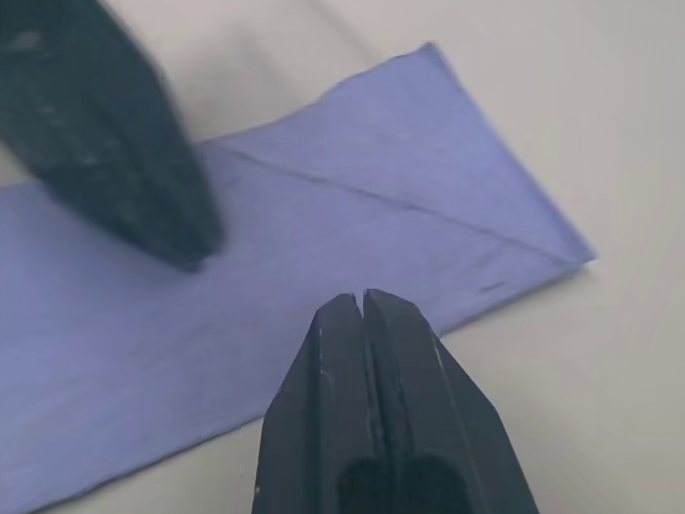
### Of the two, the spot at (139,385) and the spot at (381,217), which one is farther back?
(A) the spot at (381,217) (B) the spot at (139,385)
A

### Of the two, the spot at (394,140) and the spot at (97,441), which one is farther back?
(A) the spot at (394,140) (B) the spot at (97,441)
A

### Estimate how far from the lens the spot at (116,451) is.
(A) 0.055 meters (B) 0.086 meters
B

### Roughly how far is the spot at (139,385) from the spot at (381,217) in the actual scene?
(A) 0.018 meters (B) 0.063 meters (C) 0.119 meters (D) 0.034 meters
B

### Distance of the spot at (157,443) from the lens?
(A) 0.186 meters (B) 0.087 meters
B

### Next, the distance between the spot at (157,443) and the spot at (116,451).
0.007 meters

### What's the camera's distance to the spot at (32,305)?
(A) 0.294 meters (B) 0.096 meters (C) 0.168 meters
B

